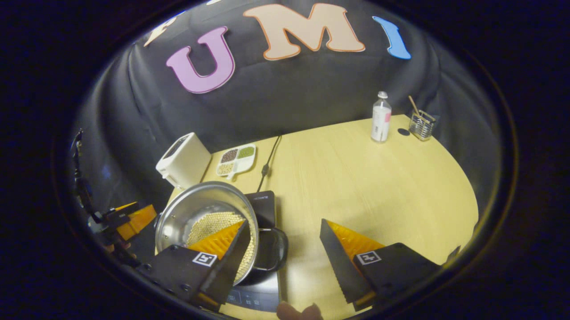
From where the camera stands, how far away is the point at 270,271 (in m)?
0.173

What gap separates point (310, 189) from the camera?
0.369m

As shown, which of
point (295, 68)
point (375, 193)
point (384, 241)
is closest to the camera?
point (384, 241)

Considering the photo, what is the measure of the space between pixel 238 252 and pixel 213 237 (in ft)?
0.091

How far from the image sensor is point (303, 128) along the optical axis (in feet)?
1.894

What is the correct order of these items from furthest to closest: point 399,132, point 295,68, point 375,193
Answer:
point 399,132 > point 295,68 > point 375,193

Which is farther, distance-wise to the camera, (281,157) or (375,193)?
(281,157)

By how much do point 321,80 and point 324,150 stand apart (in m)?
0.283

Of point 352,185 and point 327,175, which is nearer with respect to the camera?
point 352,185

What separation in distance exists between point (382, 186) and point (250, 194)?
0.339 metres

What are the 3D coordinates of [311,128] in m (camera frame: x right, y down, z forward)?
(0.108, -0.167, 0.579)

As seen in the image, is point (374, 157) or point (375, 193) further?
point (374, 157)

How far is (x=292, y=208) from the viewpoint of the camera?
1.109 feet

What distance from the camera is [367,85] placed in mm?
404

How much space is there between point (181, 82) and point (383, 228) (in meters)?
0.811

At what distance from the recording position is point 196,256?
0.060m

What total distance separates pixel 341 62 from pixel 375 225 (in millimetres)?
557

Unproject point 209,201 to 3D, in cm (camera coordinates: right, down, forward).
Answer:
(-18.0, 10.2, 29.3)

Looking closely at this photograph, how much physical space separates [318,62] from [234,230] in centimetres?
53.4

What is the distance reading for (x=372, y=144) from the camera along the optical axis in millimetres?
424

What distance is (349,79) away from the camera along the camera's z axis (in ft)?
1.292

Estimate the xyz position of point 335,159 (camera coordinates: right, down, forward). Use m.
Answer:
(0.153, -0.015, 0.424)

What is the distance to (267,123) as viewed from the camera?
54.9 cm
